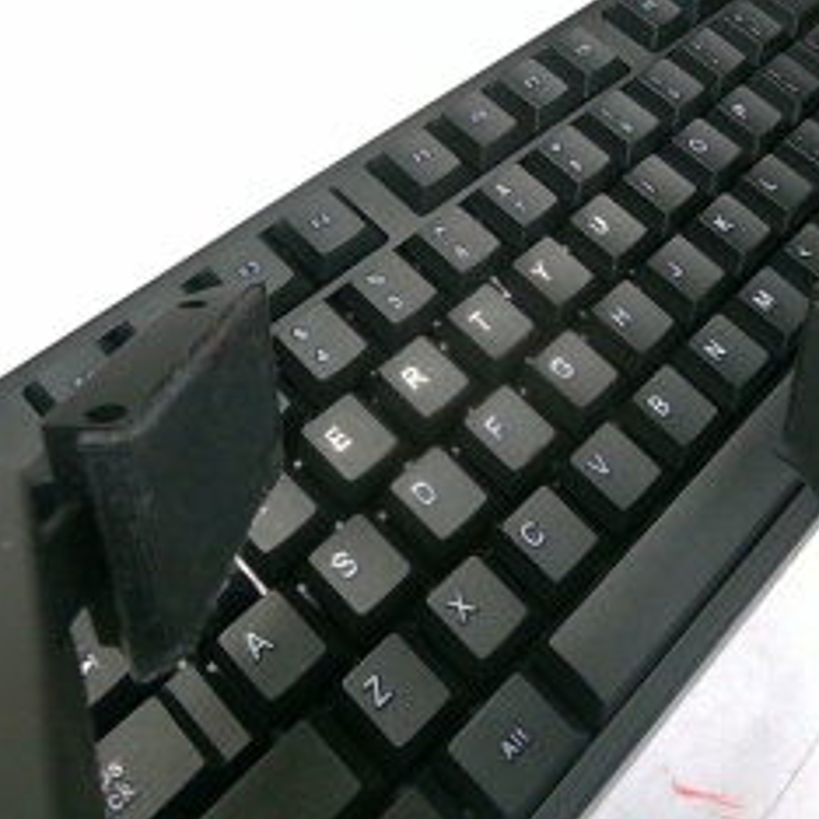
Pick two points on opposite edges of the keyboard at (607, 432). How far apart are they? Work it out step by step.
Physical span ≈ 13.1 cm
Opposite edges: (406, 121), (731, 624)
Apparent span = sqrt((731 - 406)^2 + (624 - 121)^2) = 599 px
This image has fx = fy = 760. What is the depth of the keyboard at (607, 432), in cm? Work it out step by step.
Depth = focal length * physical span / apparent span = 760 * 13.1 / 599 = 16.6 cm
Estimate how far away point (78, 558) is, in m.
0.074
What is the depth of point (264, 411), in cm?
10.3
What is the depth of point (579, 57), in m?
0.191
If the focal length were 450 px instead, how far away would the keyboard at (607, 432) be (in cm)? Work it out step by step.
Depth = focal length * physical span / apparent span = 450 * 13.1 / 599 = 9.8 cm
